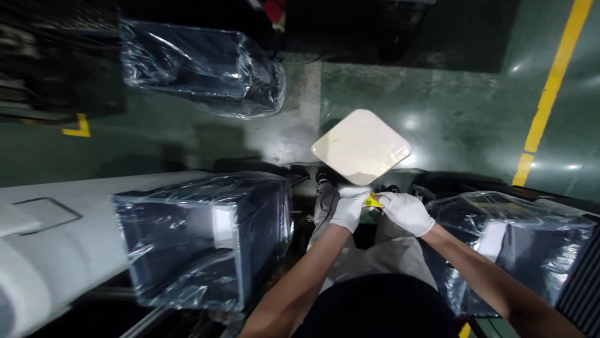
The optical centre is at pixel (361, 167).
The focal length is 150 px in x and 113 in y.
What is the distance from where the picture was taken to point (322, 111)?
101.7cm

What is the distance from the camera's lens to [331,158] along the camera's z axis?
1.866 ft

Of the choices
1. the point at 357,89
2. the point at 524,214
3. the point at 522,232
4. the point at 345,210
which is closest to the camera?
the point at 345,210

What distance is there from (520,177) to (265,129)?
1.973 metres

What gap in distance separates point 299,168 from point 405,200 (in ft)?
3.249

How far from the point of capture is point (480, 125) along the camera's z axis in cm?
104.6

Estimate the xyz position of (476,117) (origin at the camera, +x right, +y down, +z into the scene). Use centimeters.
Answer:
(77.7, -44.8, 103.3)

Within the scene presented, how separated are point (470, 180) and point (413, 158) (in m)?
0.501

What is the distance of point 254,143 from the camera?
1106 mm

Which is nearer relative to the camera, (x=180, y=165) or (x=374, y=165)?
(x=374, y=165)

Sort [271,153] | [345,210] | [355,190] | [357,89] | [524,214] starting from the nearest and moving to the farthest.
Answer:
1. [345,210]
2. [524,214]
3. [357,89]
4. [271,153]
5. [355,190]

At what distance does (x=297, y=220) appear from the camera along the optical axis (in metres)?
1.100

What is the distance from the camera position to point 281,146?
110.7 centimetres

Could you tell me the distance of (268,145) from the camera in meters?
1.106

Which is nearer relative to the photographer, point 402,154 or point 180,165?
point 402,154

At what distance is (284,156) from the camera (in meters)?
1.133

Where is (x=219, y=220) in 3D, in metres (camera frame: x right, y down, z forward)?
(-0.768, 0.379, 0.826)

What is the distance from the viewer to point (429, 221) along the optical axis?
0.344 metres

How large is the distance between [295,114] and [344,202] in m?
0.958

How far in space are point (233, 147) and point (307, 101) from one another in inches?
27.86

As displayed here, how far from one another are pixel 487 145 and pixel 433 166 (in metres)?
0.421

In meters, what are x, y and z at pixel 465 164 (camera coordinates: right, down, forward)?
(0.772, -0.037, 1.135)

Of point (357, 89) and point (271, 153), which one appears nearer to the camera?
point (357, 89)
